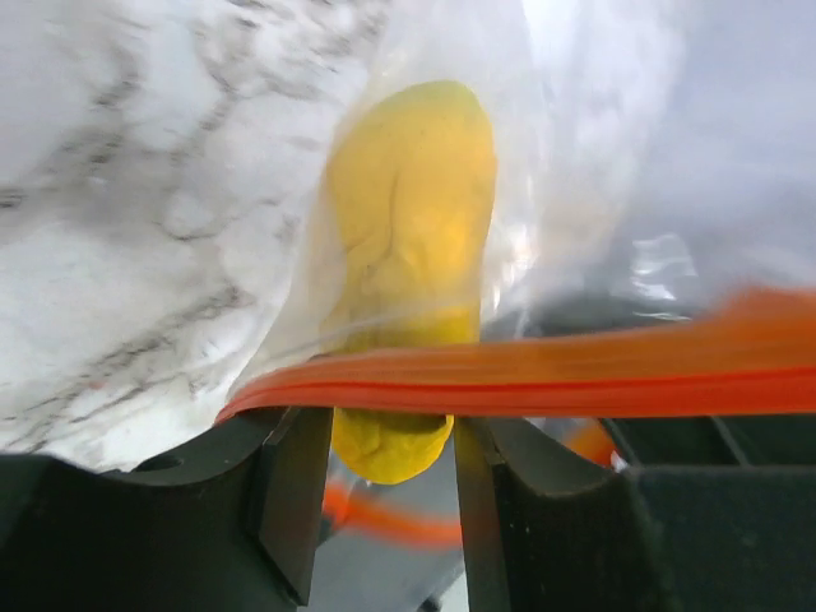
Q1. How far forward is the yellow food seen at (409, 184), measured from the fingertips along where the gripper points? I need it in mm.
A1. 14 mm

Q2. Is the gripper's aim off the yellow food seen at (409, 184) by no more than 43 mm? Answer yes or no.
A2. no

